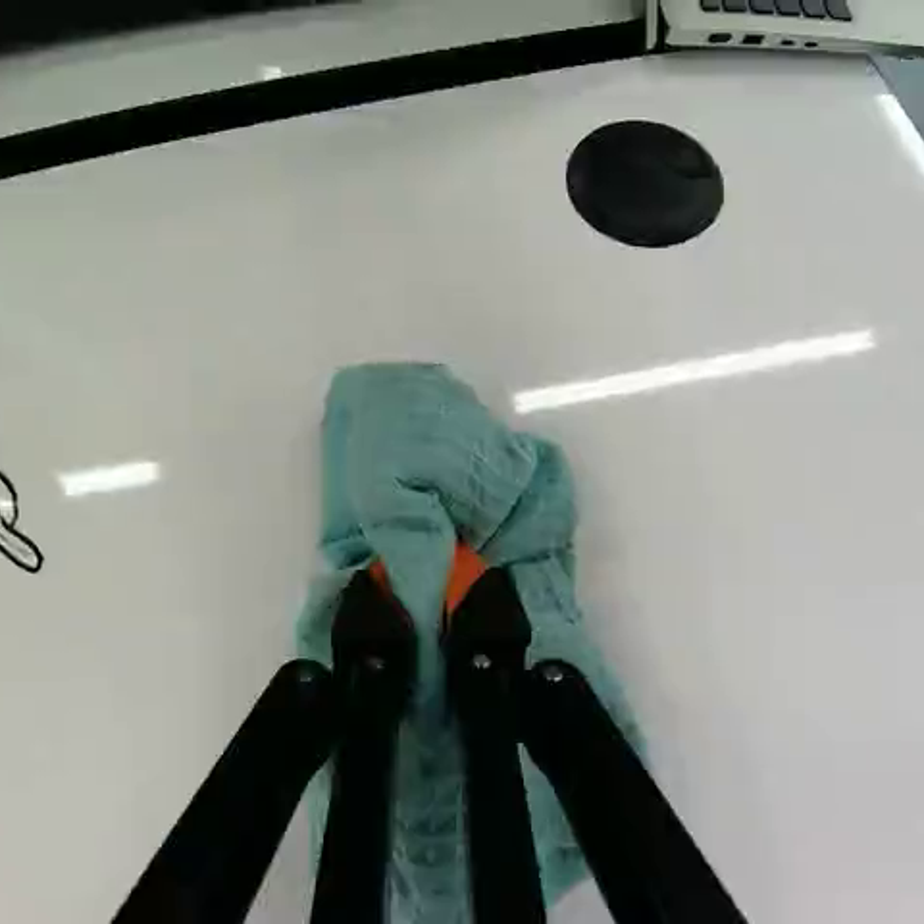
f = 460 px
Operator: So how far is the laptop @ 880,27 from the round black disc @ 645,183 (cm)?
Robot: about 20 cm
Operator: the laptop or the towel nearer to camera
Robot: the towel
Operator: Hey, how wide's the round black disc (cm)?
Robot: about 9 cm
